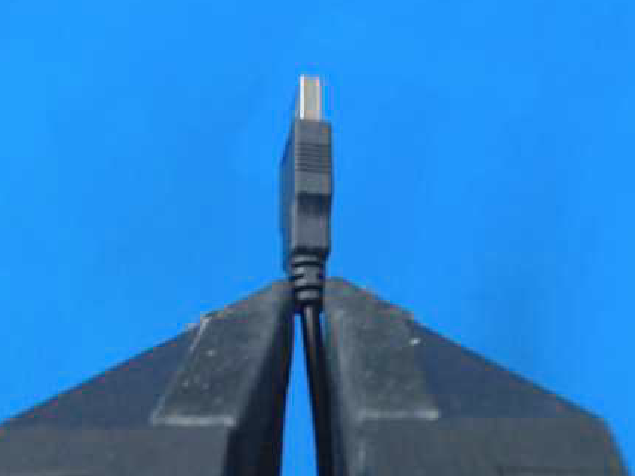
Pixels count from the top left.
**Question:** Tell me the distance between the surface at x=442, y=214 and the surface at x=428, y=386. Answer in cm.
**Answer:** Around 16.8 cm, point to point.

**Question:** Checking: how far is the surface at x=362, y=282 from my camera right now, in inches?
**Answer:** The depth is 9.7 in.

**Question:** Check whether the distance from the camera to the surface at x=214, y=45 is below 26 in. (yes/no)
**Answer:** yes

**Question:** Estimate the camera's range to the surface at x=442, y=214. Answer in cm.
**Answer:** The surface at x=442, y=214 sits about 25.9 cm away.

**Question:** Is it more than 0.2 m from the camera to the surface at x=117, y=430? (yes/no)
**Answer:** no

